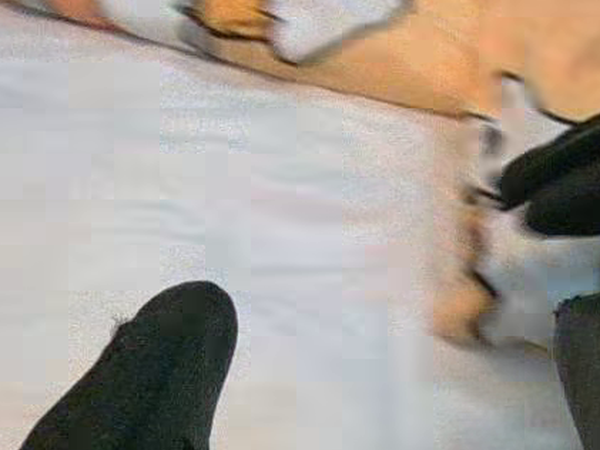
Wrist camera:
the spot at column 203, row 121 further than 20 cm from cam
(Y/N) Y
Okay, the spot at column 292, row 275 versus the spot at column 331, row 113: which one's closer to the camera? Looks like the spot at column 292, row 275.
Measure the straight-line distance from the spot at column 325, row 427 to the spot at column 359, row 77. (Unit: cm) Somewhere around 26.0 cm.
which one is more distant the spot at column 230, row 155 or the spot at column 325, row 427 That would be the spot at column 230, row 155.
